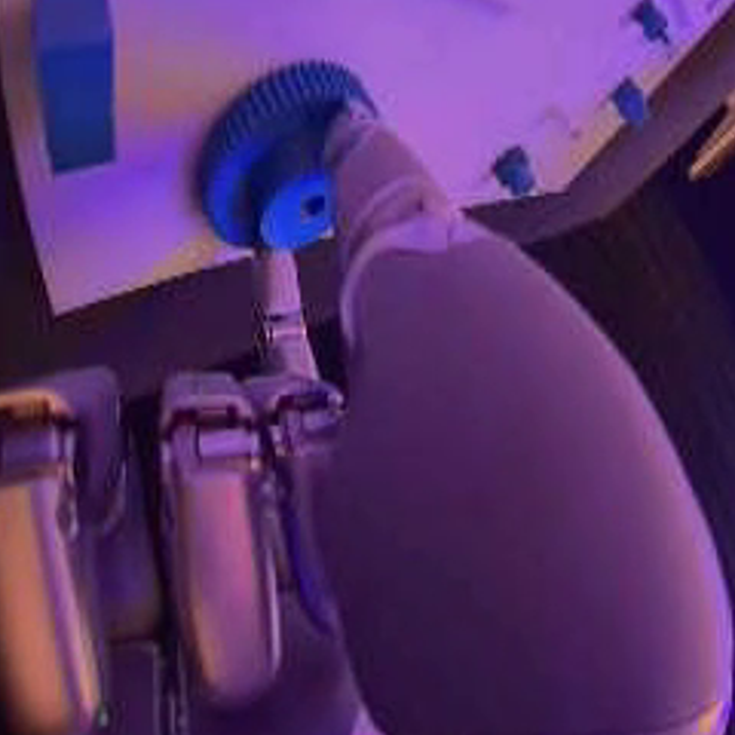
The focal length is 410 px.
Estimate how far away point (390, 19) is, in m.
0.11
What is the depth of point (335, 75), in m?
0.11
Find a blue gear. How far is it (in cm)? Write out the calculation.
Position in the image: (261, 179)
Edge pixels: (242, 247), (315, 62)
Apparent size = √((315 - 242)² + (247 - 62)²) = 199 px
Actual size ≈ 5.4 cm
Depth = focal length · actual size / apparent size = 410 · 5.4 / 199 = 11.1 cm
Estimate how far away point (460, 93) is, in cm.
15.7
